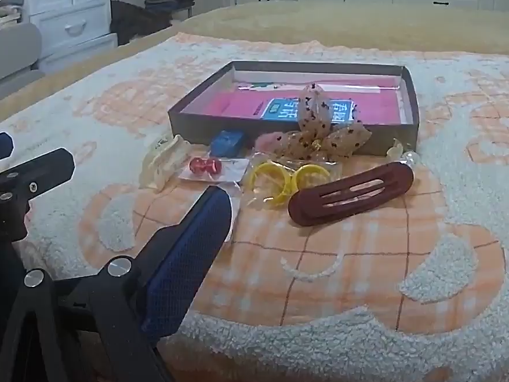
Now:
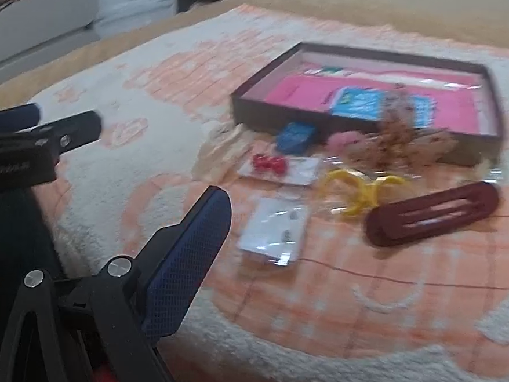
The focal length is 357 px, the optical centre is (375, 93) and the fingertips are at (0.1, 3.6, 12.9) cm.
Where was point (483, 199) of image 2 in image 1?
[396, 178]
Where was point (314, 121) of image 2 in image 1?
[244, 127]
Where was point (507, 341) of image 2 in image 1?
[428, 299]
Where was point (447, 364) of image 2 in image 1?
[374, 324]
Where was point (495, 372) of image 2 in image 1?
[421, 329]
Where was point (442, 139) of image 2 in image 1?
[356, 131]
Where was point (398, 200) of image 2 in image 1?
[317, 185]
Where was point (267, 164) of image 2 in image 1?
[203, 167]
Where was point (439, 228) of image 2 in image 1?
[358, 207]
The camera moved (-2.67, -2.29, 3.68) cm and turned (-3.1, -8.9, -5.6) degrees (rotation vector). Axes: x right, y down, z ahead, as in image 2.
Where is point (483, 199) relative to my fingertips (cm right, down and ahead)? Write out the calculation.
Same point in image 1: (396, 178)
Lens distortion: too large to triangulate
Depth ≈ 26.5 cm
Right of the camera ≈ 8.6 cm
Down from the camera ≈ 8.5 cm
From the fingertips = (right, down, depth) − fingertips = (8.6, 8.5, 26.5) − (0.1, 3.6, 12.9) = (8.5, 4.9, 13.6) cm
Would closing now pinch that exact spot? no
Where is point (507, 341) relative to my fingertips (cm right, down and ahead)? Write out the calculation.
Same point in image 1: (428, 299)
Lens distortion: too large to triangulate
Depth ≈ 17.0 cm
Right of the camera ≈ 8.2 cm
Down from the camera ≈ 15.4 cm
From the fingertips = (right, down, depth) − fingertips = (8.2, 15.4, 17.0) − (0.1, 3.6, 12.9) = (8.1, 11.8, 4.1) cm
Would closing now pinch that exact spot? no
